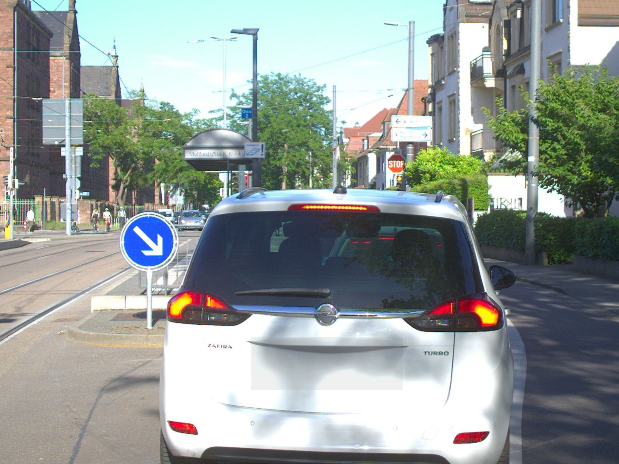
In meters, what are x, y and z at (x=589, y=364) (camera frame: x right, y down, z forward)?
(2.89, 1.36, 13.65)

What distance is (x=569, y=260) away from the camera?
34172 millimetres

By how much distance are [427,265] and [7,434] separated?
13.3 ft

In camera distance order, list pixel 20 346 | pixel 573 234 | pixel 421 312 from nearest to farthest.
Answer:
pixel 421 312 < pixel 20 346 < pixel 573 234

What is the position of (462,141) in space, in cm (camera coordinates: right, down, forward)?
(810, -475, 7027)

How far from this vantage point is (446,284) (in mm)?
6311

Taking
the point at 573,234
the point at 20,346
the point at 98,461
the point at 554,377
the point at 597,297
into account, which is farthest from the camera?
the point at 573,234

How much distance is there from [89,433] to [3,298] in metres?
13.9

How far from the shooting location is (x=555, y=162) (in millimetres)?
34503

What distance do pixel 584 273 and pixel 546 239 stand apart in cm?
444

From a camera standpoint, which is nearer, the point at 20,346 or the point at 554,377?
the point at 554,377

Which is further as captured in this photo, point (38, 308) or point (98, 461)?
point (38, 308)

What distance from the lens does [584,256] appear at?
30.9 metres

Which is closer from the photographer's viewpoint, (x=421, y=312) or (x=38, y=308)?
(x=421, y=312)

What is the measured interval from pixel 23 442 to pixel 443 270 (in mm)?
3639

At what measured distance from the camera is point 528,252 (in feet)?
122

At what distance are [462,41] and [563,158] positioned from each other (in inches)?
1434

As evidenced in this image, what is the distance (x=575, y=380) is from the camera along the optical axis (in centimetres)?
1237

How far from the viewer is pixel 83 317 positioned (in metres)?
18.3

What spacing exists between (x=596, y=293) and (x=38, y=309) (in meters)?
10.5

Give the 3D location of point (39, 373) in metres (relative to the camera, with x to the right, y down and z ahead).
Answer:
(-2.49, 1.30, 12.26)

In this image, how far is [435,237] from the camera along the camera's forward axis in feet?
21.0

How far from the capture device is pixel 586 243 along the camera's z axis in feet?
112
